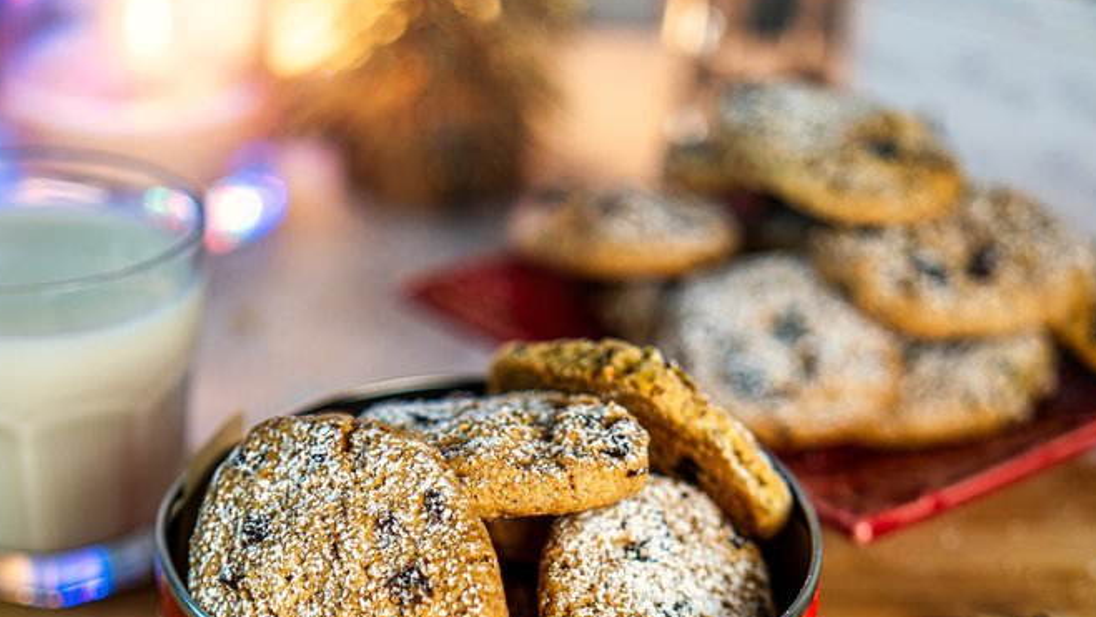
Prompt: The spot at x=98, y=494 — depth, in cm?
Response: 74.6 centimeters

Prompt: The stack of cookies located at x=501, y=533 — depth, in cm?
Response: 64.4 centimeters

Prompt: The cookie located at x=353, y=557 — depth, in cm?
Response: 60.7 centimeters

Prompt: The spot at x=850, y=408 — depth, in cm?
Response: 75.9 centimeters

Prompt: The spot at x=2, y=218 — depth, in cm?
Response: 75.2 centimeters

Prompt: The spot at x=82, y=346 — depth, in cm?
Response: 71.7 centimeters

